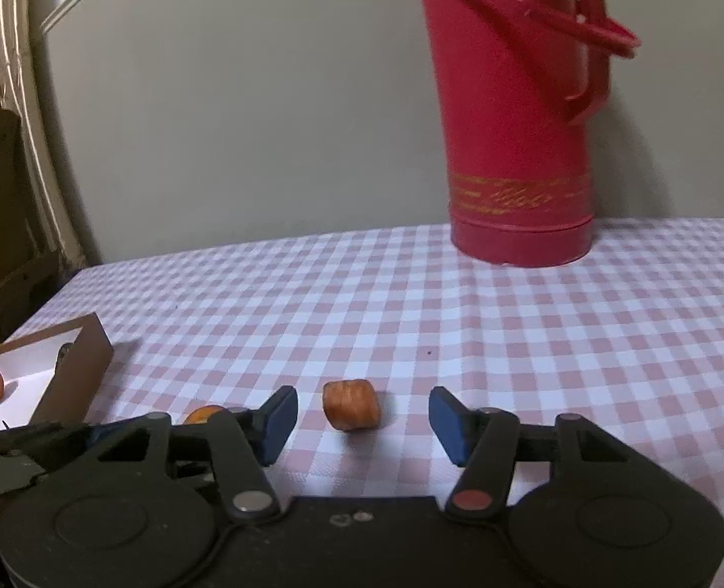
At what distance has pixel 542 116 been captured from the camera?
0.24 meters

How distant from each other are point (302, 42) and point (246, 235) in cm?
27.7

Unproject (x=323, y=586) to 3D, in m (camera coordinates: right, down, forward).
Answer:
(-0.005, 0.038, 0.038)

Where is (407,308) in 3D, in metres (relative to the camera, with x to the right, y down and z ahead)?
(0.034, 0.011, 0.278)

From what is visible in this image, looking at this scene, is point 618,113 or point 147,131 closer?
point 618,113

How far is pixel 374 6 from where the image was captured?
0.33m

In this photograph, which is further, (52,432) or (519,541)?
(52,432)

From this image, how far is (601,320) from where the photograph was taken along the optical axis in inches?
8.66

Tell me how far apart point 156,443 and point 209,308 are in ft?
0.93

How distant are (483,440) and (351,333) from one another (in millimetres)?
188

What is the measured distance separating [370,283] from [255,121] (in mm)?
278

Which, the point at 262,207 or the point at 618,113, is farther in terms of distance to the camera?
the point at 262,207

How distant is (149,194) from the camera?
515 mm

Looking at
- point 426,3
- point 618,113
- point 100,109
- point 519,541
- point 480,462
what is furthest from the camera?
point 100,109

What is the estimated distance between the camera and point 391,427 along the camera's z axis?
0.599 ft

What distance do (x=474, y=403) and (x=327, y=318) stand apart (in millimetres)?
138

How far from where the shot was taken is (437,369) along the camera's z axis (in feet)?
0.70

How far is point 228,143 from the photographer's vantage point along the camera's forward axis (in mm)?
451

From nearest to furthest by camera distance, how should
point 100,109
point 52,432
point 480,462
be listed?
point 480,462 < point 52,432 < point 100,109

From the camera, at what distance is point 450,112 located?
11.46 inches

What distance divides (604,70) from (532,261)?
0.17m

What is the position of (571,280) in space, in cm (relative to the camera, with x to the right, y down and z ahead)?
(16.9, -1.2, 26.8)

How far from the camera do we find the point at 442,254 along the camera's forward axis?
1.135 ft
